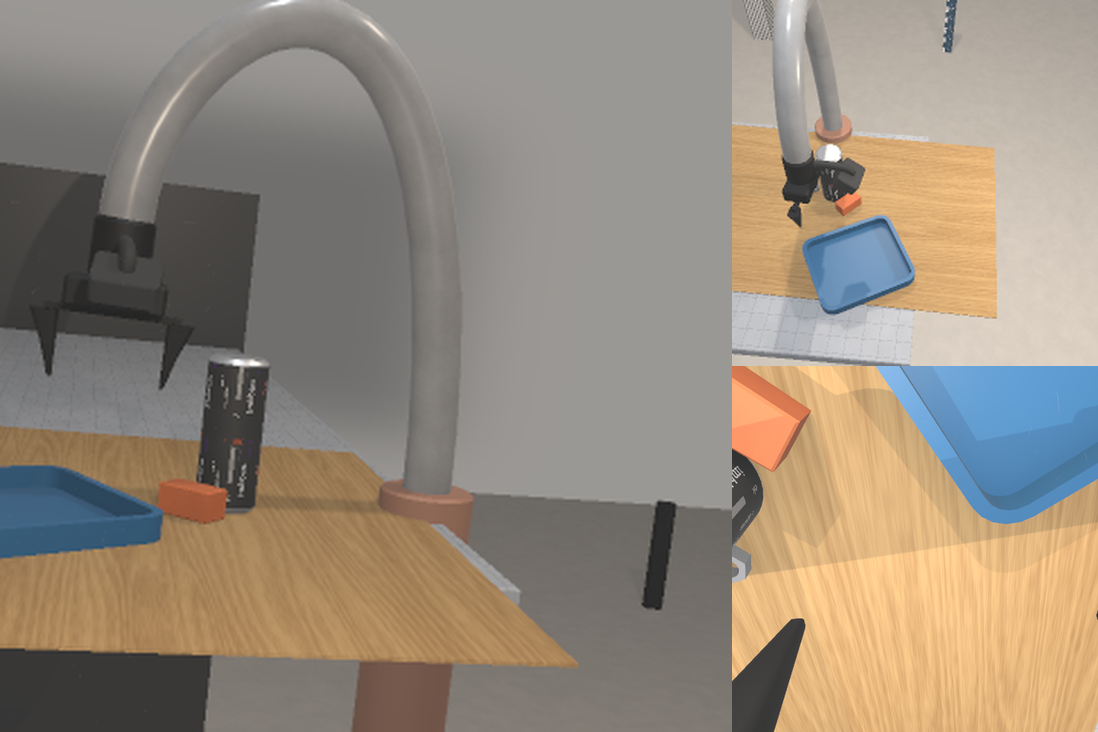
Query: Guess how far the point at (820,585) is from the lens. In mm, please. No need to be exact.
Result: 224
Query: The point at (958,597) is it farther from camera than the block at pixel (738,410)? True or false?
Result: true
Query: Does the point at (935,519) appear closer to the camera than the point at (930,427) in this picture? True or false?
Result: false
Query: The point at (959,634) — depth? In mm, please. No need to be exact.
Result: 254
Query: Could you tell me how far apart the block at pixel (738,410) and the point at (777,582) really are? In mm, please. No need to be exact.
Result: 112
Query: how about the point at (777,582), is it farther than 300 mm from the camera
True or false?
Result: false
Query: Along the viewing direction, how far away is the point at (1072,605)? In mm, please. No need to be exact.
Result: 244
